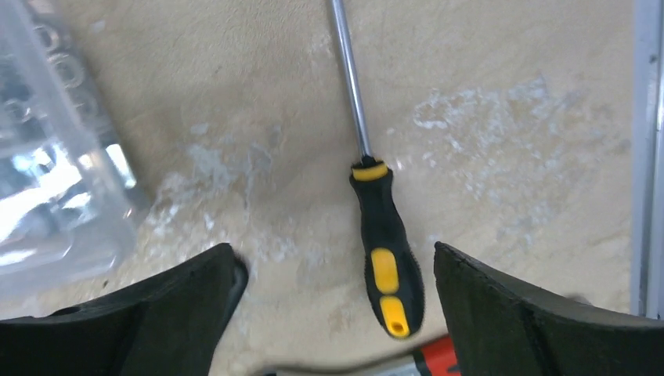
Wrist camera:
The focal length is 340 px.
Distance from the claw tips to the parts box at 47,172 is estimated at 4 inches.
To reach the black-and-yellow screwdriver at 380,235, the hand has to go right.
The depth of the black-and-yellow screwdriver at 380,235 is 7 inches.
